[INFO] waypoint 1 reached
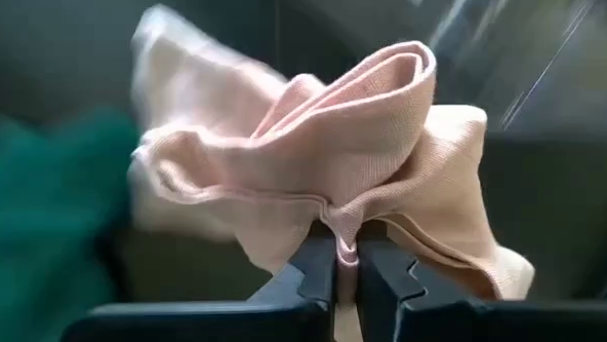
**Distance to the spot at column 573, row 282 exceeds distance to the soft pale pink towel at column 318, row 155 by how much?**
14.1 cm

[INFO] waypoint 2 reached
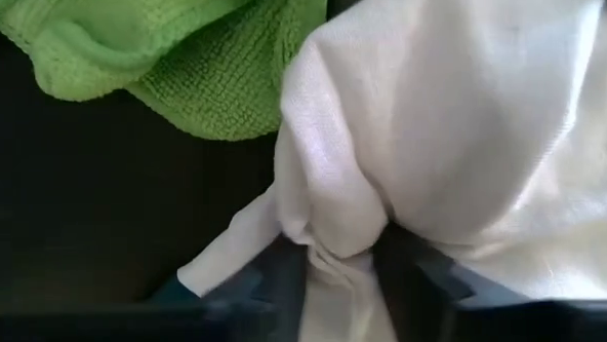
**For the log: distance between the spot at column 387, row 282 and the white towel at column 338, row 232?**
2.0 cm

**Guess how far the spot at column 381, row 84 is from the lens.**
8.6 cm

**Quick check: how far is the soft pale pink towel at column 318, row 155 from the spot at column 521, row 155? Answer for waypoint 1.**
21.0 cm

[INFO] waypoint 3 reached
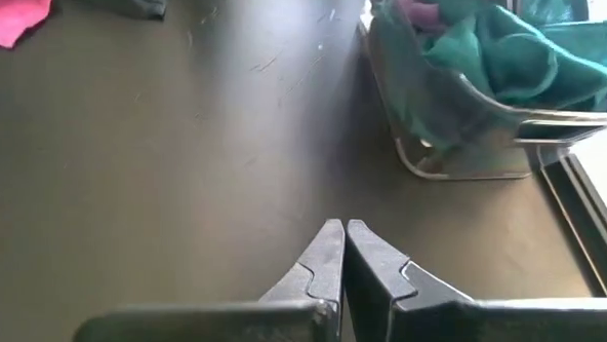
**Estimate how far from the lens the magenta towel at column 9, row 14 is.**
29.0 cm

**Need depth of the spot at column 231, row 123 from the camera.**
28.2 cm

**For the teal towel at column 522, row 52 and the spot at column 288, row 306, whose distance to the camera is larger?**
The teal towel at column 522, row 52

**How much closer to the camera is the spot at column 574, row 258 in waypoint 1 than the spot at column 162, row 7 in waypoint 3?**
8.8 cm

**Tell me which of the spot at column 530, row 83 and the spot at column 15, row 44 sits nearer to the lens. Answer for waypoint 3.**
The spot at column 530, row 83

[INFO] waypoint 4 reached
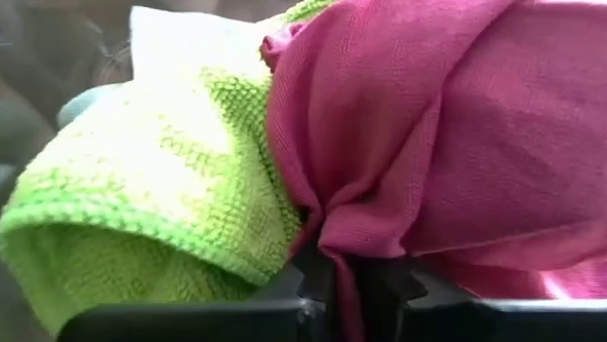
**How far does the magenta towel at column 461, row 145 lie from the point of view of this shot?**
7.2 cm

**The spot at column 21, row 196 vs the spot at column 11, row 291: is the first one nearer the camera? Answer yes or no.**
Yes

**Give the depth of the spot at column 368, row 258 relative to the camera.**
7.6 cm

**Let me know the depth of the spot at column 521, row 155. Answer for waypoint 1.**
24.2 cm

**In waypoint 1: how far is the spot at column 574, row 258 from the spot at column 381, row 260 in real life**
26.0 cm

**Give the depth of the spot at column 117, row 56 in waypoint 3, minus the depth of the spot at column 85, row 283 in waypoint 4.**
21.8 cm

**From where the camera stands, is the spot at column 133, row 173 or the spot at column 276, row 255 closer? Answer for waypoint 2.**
The spot at column 276, row 255

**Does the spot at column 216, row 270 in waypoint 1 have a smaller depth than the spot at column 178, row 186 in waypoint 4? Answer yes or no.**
No

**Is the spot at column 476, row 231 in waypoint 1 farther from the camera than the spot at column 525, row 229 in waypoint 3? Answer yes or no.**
No

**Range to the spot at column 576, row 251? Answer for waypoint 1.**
24.5 cm

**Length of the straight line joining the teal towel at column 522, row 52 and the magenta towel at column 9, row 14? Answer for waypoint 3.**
39.5 cm

